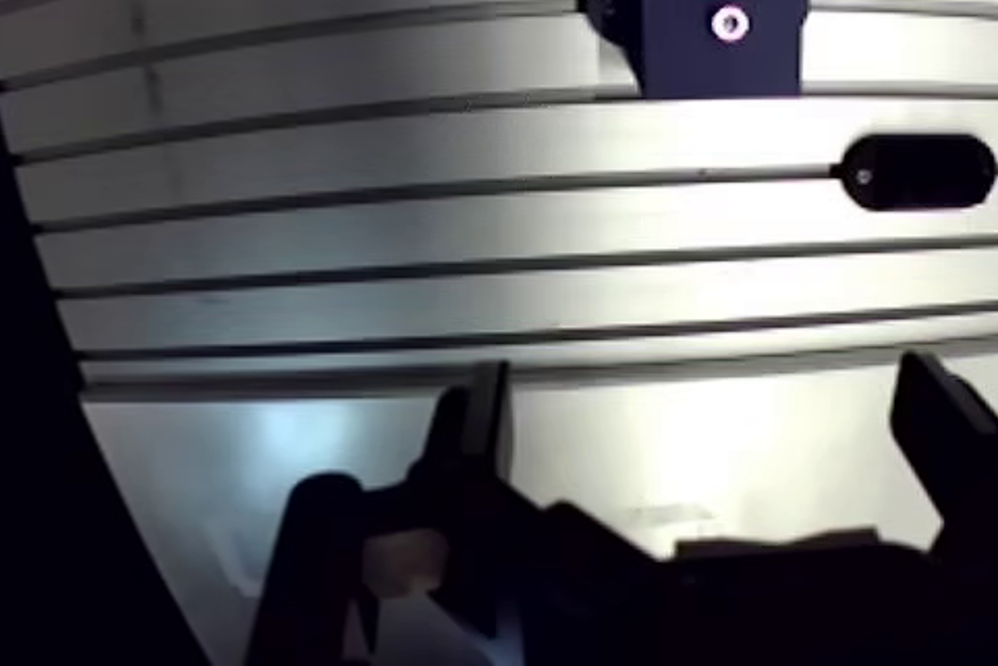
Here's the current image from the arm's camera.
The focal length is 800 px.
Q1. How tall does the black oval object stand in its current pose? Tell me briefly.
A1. It's 1.1 inches tall.

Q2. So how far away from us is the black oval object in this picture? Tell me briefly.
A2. Looks like 17.0 inches.

